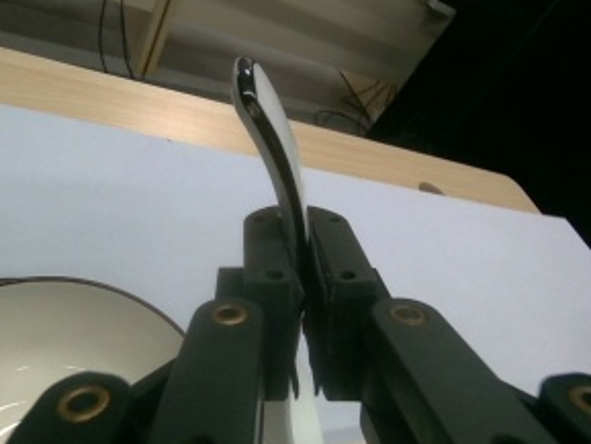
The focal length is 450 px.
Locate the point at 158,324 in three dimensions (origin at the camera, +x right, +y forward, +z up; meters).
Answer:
(-0.054, 0.169, -0.040)

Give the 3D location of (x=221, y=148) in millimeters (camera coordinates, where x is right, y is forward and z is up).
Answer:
(-70, 412, 69)

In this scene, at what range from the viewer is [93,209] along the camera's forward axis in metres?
0.268

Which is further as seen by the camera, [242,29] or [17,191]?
[242,29]

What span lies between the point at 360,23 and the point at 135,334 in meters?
1.737

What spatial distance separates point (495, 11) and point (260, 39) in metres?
0.750

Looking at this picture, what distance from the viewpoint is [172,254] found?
0.915ft

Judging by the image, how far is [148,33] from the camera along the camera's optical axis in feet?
4.593

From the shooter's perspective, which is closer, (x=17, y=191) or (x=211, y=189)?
(x=17, y=191)

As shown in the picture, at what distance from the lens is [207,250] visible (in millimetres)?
296

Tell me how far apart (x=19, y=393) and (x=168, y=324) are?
78 millimetres

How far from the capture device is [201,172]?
0.341 meters

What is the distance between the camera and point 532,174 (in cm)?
136.0

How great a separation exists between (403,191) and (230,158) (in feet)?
0.694

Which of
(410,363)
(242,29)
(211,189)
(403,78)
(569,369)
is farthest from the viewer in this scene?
(403,78)

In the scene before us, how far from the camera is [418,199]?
49.8 centimetres

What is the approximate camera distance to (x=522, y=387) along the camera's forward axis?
38.2cm

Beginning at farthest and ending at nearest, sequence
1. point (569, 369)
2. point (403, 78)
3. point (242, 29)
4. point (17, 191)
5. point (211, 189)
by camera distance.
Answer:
1. point (403, 78)
2. point (242, 29)
3. point (569, 369)
4. point (211, 189)
5. point (17, 191)

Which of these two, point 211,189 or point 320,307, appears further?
point 211,189

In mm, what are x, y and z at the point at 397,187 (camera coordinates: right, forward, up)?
(108, 491, 38)

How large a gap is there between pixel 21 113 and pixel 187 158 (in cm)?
12.0

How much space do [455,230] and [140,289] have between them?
1.175 ft

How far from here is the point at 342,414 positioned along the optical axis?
273mm
